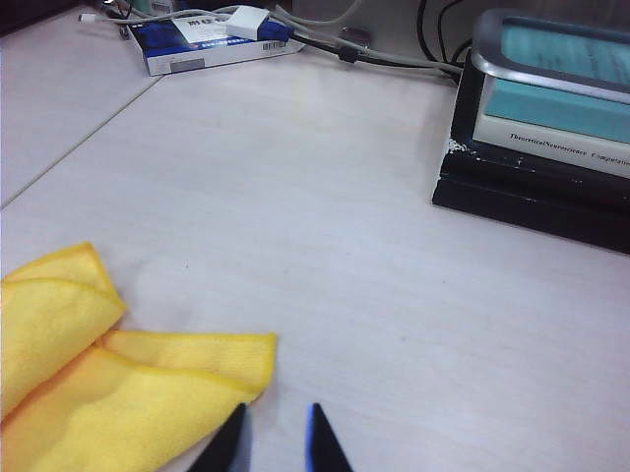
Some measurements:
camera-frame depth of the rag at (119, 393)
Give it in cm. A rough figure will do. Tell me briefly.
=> The depth of the rag at (119, 393) is 24cm.
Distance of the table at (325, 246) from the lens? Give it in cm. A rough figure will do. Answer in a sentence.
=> In camera coordinates, the table at (325, 246) has a depth of 35cm.
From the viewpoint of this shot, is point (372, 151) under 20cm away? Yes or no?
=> No.
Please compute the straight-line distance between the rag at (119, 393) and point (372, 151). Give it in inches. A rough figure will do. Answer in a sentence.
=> The distance separating the rag at (119, 393) and point (372, 151) is roughly 12in.
